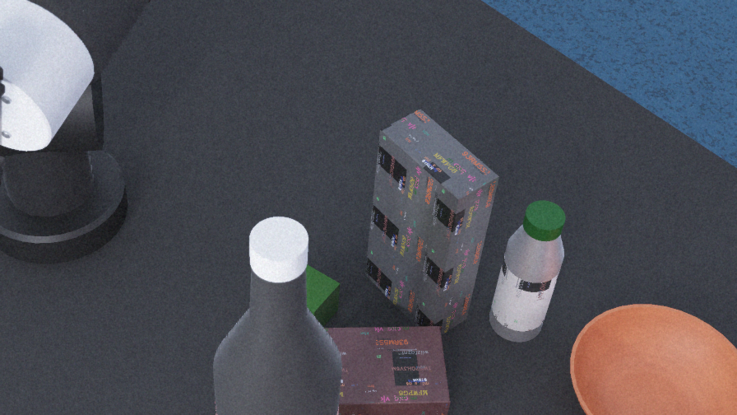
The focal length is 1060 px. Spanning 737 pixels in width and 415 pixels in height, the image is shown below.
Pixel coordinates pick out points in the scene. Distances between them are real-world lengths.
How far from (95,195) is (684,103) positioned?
157.2cm

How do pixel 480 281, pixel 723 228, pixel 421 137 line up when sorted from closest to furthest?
pixel 421 137, pixel 480 281, pixel 723 228

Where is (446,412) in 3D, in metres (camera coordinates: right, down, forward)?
(0.060, 0.157, 0.813)

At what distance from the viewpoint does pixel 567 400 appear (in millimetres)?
845

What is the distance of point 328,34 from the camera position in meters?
1.135

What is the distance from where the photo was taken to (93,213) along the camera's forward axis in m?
0.896

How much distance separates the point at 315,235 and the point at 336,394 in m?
0.330

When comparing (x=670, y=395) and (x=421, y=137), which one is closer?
(x=421, y=137)

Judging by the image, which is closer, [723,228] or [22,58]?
[22,58]

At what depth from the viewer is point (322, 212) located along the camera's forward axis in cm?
96.2

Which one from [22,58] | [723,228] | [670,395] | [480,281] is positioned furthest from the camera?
[723,228]

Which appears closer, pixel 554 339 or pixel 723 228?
pixel 554 339

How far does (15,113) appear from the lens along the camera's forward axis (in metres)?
0.530

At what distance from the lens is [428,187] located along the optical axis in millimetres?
771

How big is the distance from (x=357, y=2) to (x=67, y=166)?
17.19 inches

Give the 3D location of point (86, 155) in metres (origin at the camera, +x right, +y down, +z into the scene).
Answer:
(-0.235, -0.044, 0.884)

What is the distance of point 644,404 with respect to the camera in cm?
84.2

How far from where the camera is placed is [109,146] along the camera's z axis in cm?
100.0

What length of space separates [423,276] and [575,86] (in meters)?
0.368

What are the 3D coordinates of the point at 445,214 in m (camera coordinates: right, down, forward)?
(0.056, 0.005, 0.769)

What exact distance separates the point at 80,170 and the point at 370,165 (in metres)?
0.273

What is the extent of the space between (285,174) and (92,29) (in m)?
0.456

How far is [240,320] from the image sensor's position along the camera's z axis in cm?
60.1
